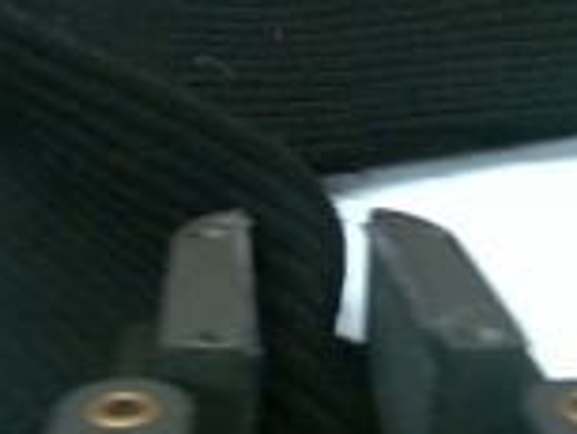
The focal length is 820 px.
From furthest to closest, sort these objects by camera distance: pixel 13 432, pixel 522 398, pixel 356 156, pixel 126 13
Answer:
pixel 126 13 > pixel 356 156 > pixel 13 432 > pixel 522 398

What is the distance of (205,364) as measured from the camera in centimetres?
7.1

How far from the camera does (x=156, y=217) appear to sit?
108 mm

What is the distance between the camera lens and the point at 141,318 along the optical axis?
10.3cm

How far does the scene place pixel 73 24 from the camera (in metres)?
0.15

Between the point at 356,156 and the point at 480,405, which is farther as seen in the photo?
the point at 356,156

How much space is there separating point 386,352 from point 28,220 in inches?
2.32

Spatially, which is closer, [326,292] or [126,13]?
[326,292]

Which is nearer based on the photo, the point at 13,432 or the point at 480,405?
the point at 480,405

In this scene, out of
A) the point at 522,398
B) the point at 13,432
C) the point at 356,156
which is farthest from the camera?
the point at 356,156

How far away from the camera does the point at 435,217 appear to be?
0.382 ft

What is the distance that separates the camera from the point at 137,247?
0.11 meters

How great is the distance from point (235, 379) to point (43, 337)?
0.04 m

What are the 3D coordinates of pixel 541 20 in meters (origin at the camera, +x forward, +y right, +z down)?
(0.129, 0.039, -0.030)

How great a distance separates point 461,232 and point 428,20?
0.04 meters

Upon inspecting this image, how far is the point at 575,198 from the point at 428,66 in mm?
30

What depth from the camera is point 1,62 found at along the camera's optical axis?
125 millimetres

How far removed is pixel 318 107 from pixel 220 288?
5.0cm

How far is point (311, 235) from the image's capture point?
0.328 feet

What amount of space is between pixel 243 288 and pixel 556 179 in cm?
6.3

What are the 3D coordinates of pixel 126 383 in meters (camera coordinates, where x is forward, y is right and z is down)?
(0.069, -0.014, 0.014)

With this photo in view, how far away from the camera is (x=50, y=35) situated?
0.400 ft

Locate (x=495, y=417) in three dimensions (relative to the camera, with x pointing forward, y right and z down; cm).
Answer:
(7.2, 1.8, 1.8)
